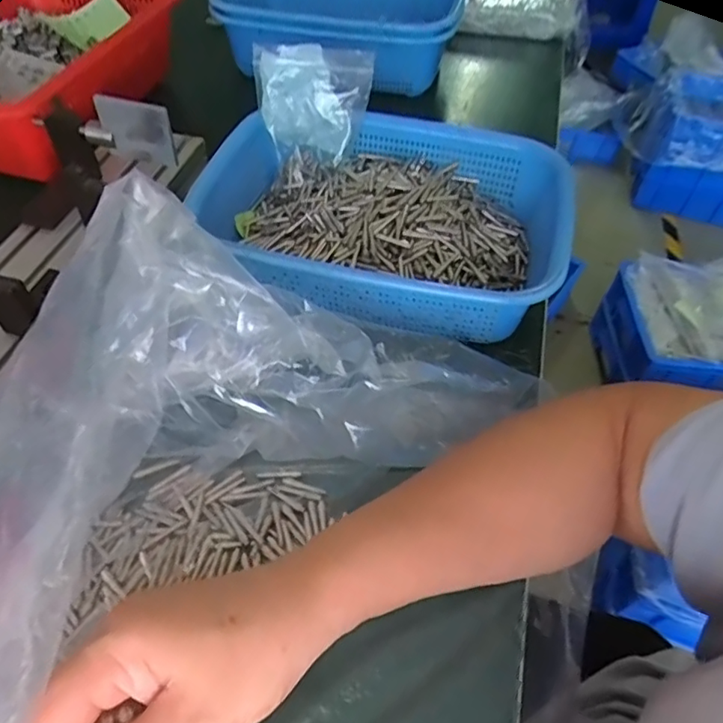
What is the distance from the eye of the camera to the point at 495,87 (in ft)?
2.498

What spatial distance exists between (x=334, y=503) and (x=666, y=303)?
1148 millimetres

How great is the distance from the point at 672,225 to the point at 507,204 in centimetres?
167.8

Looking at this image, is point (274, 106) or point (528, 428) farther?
point (274, 106)

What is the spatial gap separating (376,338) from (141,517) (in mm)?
183

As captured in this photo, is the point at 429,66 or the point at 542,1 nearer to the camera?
the point at 429,66

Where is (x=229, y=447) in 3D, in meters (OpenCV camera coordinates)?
(-0.072, 0.047, 0.312)

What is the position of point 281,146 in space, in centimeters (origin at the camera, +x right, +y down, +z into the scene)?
(-7.4, -19.9, 52.7)

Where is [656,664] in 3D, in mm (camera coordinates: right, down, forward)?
(223, 229, 433)

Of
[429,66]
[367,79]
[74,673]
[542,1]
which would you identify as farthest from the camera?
[542,1]

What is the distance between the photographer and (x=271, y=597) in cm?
23.2

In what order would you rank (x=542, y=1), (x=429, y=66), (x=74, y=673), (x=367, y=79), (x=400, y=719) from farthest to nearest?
(x=542, y=1) > (x=429, y=66) > (x=367, y=79) > (x=400, y=719) > (x=74, y=673)

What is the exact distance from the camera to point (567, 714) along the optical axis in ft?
1.316

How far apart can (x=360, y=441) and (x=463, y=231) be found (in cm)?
24.1

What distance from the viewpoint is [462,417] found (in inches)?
15.34

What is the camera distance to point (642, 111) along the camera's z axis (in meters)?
1.831

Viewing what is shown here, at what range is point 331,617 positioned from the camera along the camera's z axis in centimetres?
24.0

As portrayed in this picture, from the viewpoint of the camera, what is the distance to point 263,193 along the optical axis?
0.538 meters

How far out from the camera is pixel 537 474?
11.45 inches

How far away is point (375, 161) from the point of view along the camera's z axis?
20.63 inches

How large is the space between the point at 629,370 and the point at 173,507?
1.174 m

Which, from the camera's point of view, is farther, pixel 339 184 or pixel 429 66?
pixel 429 66

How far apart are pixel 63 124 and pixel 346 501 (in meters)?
0.398
